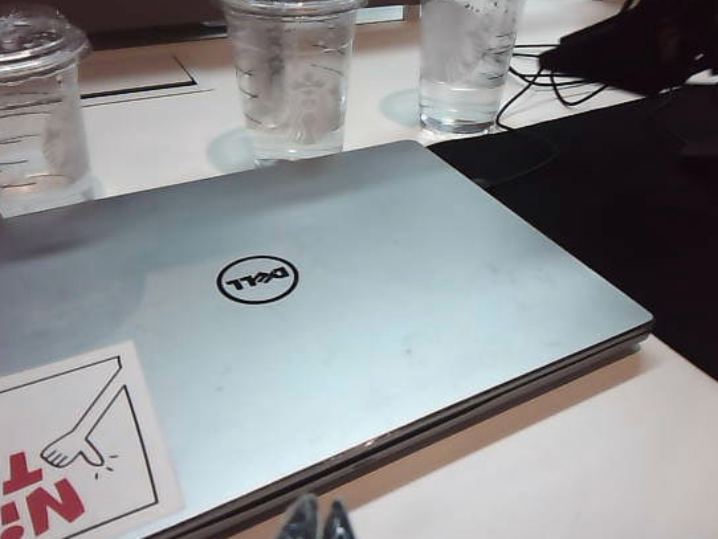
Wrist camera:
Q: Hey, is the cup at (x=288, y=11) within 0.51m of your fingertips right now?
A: yep
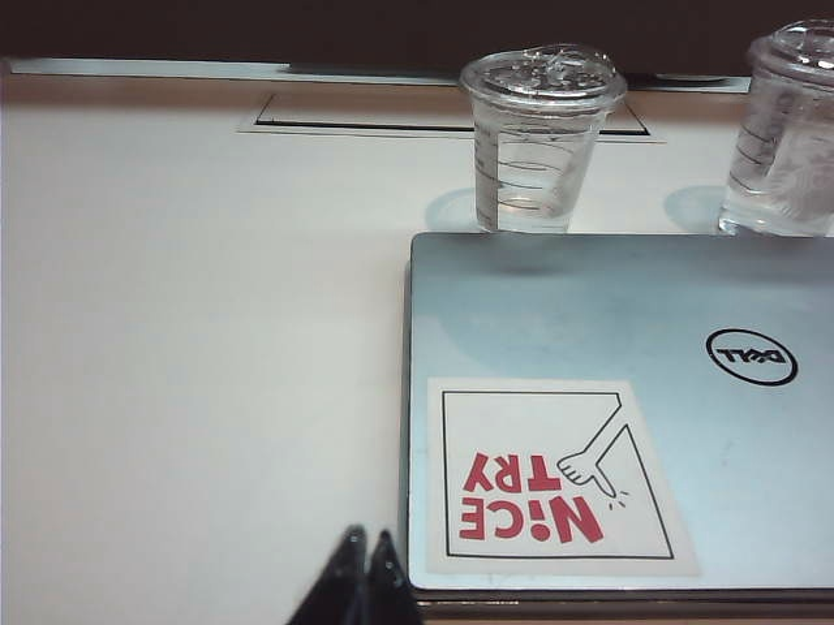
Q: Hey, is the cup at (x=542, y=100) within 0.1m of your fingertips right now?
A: nope
